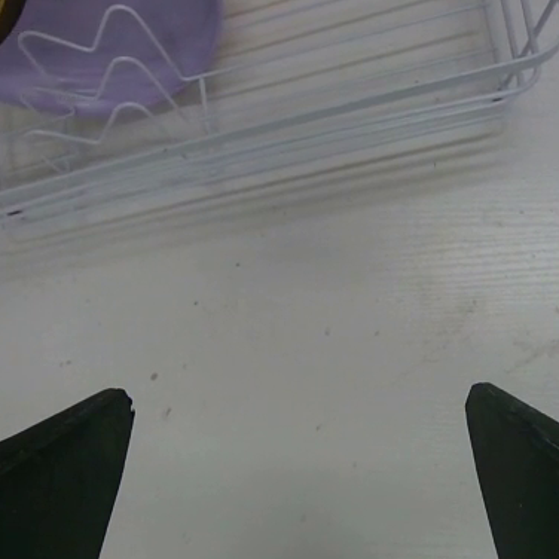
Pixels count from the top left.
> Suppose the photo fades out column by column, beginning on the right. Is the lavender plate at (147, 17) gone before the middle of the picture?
no
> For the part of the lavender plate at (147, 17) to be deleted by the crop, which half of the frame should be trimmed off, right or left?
left
